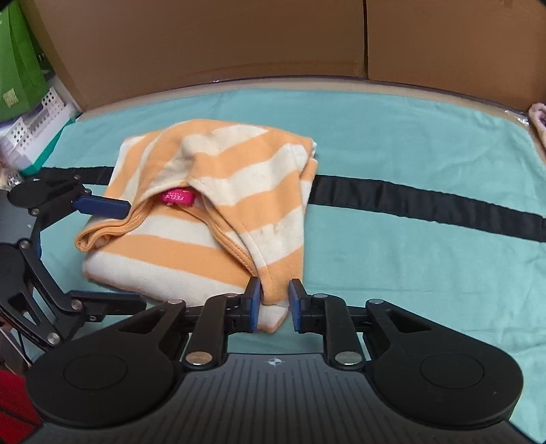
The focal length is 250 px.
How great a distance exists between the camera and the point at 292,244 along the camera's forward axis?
0.468 feet

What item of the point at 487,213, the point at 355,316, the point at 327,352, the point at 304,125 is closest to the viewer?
the point at 327,352

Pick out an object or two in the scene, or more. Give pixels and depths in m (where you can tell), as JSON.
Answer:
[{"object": "black strap", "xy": [426, 202], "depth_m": 0.164}, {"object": "white basket", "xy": [37, 123]}, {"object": "green bag", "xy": [20, 57]}, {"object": "garment", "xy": [212, 212], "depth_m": 0.151}]

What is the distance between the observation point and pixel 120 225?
17.1cm

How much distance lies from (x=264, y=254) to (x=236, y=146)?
88 mm

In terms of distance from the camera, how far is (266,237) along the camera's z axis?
0.144 metres

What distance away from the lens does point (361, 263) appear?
0.149 meters

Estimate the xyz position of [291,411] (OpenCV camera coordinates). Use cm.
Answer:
(0.3, 3.7, 4.0)

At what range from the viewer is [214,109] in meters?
0.282

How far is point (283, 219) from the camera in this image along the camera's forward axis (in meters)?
0.149

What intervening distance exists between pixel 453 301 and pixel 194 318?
0.471ft

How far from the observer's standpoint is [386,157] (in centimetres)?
19.4

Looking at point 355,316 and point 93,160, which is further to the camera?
point 93,160

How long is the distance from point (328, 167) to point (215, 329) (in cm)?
15.9

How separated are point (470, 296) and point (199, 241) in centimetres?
17.8

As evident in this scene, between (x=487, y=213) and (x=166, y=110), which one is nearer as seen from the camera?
(x=487, y=213)

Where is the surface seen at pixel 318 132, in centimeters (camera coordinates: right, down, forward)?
(3.7, -8.4, 22.3)

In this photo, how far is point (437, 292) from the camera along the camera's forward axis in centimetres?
12.9
